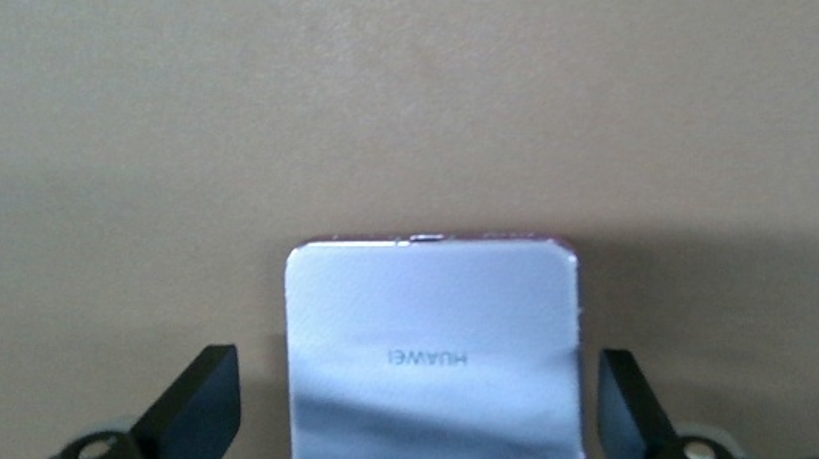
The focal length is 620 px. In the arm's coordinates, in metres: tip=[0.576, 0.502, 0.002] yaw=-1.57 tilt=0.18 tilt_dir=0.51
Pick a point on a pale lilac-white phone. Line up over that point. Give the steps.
Pale lilac-white phone: pixel (430, 377)
Where the gripper would land: (424, 364)
Offset right in the image ≈ 0.004 m
Offset up in the image ≈ 0.002 m
Image right, in the arm's axes = (cos(yaw), sin(yaw)) = (cos(-1.57), sin(-1.57)) = (0.001, -1.000)
Image up, in the arm's axes = (-sin(yaw), cos(yaw)) = (1.000, 0.001)
Move = offset right × image right + offset up × image up = 0.004 × (0.001, -1.000) + 0.002 × (1.000, 0.001) = (0.002, -0.004) m
Goal = tip + move = (0.576, 0.502) + (0.002, -0.004) = (0.578, 0.498) m
Distance to move = √(0.002² + (-0.004)²) = 0.004 m
Lined up before the move (within 0.02 m)? 0.004 < 0.02, so yes
